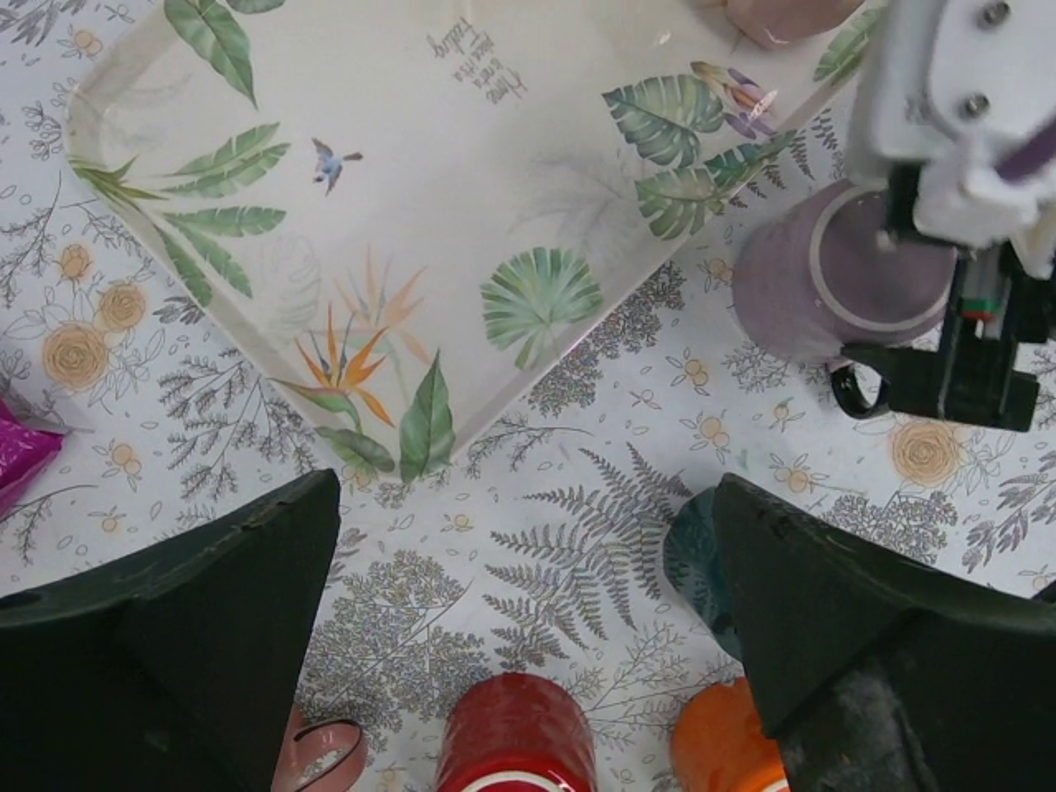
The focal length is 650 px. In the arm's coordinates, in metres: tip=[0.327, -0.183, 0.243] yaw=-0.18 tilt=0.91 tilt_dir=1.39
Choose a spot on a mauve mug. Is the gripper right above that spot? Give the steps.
Mauve mug: at (819, 289)
Spot straight below the gripper: (527, 451)
Offset right in the image ≈ 0.133 m
Offset up in the image ≈ 0.078 m
Image right, in the arm's axes = (cos(yaw), sin(yaw)) = (cos(-0.18), sin(-0.18)) = (0.984, -0.179)
Image up, in the arm's axes = (-sin(yaw), cos(yaw)) = (0.179, 0.984)
Move = offset right * image right + offset up * image up = 0.133 * (0.984, -0.179) + 0.078 * (0.179, 0.984) = (0.145, 0.053) m
Target = tip + move = (0.327, -0.183) + (0.145, 0.053) = (0.472, -0.130) m
Length of the move = sqrt(0.145^2 + 0.053^2) = 0.154 m
Lined up (within 0.02 m)? 0.154 >= 0.02, so no
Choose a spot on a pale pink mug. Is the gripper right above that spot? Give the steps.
Pale pink mug: at (306, 743)
Spot straight below the gripper: (527, 451)
Offset right in the image ≈ -0.123 m
Offset up in the image ≈ -0.164 m
Image right, in the arm's axes = (cos(yaw), sin(yaw)) = (cos(-0.18), sin(-0.18)) = (0.984, -0.179)
Image up, in the arm's axes = (-sin(yaw), cos(yaw)) = (0.179, 0.984)
Move = offset right * image right + offset up * image up = -0.123 * (0.984, -0.179) + (-0.164) * (0.179, 0.984) = (-0.150, -0.139) m
Target = tip + move = (0.327, -0.183) + (-0.150, -0.139) = (0.177, -0.322) m
Length of the move = sqrt((-0.150)^2 + (-0.139)^2) = 0.205 m
Lined up (within 0.02 m)? 0.205 >= 0.02, so no
